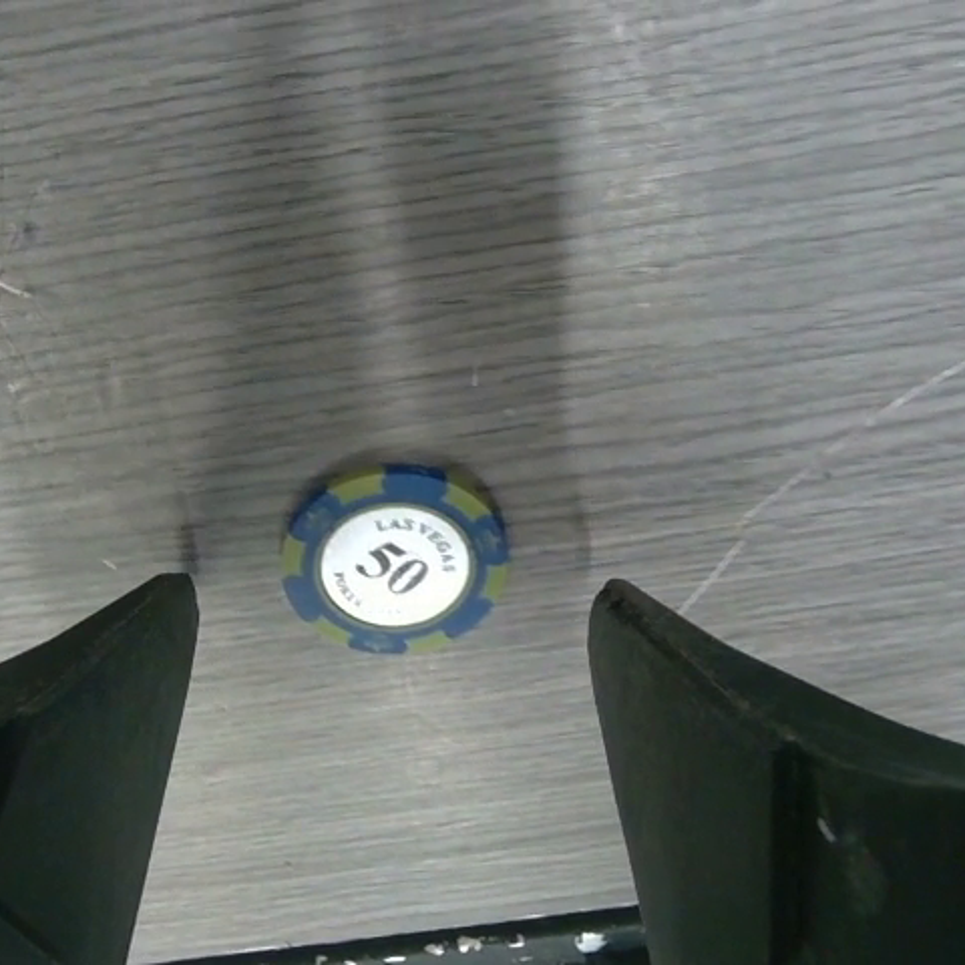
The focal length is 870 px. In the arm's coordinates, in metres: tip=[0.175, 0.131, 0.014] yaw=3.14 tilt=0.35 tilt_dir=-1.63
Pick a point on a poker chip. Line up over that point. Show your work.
Poker chip: pixel (399, 533)
Spot straight below the gripper: (385, 578)
Gap right in the picture ≈ 0.002 m
Gap up in the picture ≈ 0.010 m
Picture right, in the arm's axes = (cos(yaw), sin(yaw)) = (cos(3.14), sin(3.14)) = (-1.000, 0.002)
Picture up, in the arm's axes = (-sin(yaw), cos(yaw)) = (-0.002, -1.000)
Move = gap right * picture right + gap up * picture up = 0.002 * (-1.000, 0.002) + 0.010 * (-0.002, -1.000) = (-0.002, -0.010) m
New position = tip + move = (0.175, 0.131) + (-0.002, -0.010) = (0.173, 0.121) m
Distance to move = sqrt((-0.002)^2 + (-0.010)^2) = 0.010 m
Already lined up (within 0.02 m)? 0.010 < 0.02, so yes
